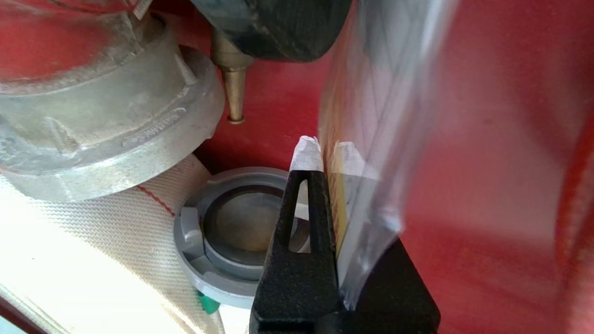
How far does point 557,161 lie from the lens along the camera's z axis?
196 mm

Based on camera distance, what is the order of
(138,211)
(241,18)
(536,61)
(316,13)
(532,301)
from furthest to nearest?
(532,301), (138,211), (536,61), (316,13), (241,18)

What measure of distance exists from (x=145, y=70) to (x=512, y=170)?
0.213m

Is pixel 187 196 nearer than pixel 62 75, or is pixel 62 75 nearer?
pixel 62 75

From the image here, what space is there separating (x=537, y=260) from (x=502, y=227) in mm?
43

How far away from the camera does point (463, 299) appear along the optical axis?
311 millimetres

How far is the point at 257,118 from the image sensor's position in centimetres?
24.4

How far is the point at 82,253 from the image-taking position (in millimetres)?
198

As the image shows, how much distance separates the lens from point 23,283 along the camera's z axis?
0.263 metres

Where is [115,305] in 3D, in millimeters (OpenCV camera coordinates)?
(-131, 99, 242)

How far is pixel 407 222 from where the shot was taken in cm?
26.8

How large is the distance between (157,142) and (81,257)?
11.8cm

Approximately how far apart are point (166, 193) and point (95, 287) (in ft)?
0.265

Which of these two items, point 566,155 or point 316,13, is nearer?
point 316,13

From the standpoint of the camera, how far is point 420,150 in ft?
0.725

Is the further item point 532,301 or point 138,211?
point 532,301

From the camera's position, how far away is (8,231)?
20.7 centimetres

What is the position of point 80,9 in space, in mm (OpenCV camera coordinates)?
(-71, -51, 108)

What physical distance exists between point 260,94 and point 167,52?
0.309 feet

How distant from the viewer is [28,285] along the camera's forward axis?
0.265 metres

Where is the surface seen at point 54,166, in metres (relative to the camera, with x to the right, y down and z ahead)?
(-0.095, 0.000, 0.131)

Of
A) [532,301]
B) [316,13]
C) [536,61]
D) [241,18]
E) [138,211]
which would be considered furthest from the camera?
[532,301]

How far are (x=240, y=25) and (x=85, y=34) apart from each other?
0.285 feet
